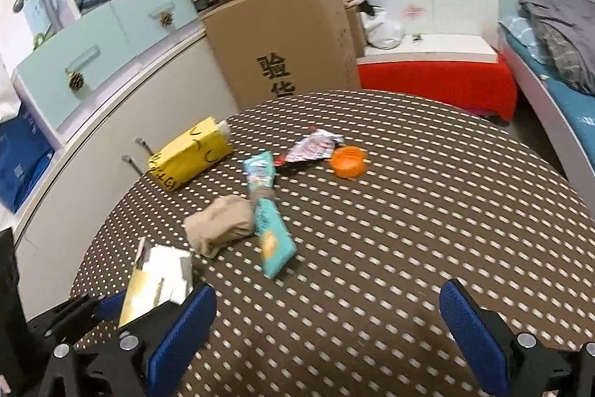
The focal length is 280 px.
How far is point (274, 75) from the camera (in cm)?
92.1
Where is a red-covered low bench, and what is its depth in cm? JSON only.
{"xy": [435, 82], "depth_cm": 113.8}
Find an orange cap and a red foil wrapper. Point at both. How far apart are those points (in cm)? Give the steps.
Orange cap: pixel (348, 162), depth ≈ 23.5 cm
Red foil wrapper: pixel (311, 150), depth ≈ 25.7 cm
Difference across the image ≈ 3.6 cm
Depth difference = 25.7 − 23.5 = 2.2 cm
Distance = √(difference across the image² + depth difference²) = √(3.6² + 2.2²) = 4.2 cm
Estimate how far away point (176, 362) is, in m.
0.067
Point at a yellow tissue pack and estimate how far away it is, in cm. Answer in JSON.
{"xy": [189, 158], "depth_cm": 27.1}
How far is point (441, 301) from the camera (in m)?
0.111
